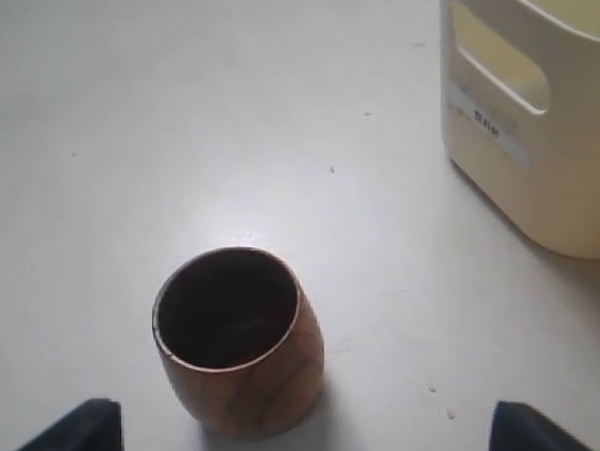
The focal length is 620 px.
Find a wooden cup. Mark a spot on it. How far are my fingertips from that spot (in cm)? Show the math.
Where the fingertips would meet: at (309, 444), depth ≈ 12.0 cm
Wooden cup: at (233, 322), depth ≈ 31.2 cm
Forward = object depth − fingertip depth = 31.2 − 12.0 = 19.2 cm
Right of the fingertips ≈ -3.9 cm
Down from the fingertips ≈ -1.0 cm
Distance = √(forward² + right² + down²) = √(19.2² + (-3.9)² + (-1.0)²) = 19.6 cm
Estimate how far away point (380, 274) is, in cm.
37.0
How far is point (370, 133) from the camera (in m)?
0.447
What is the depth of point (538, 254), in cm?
36.3
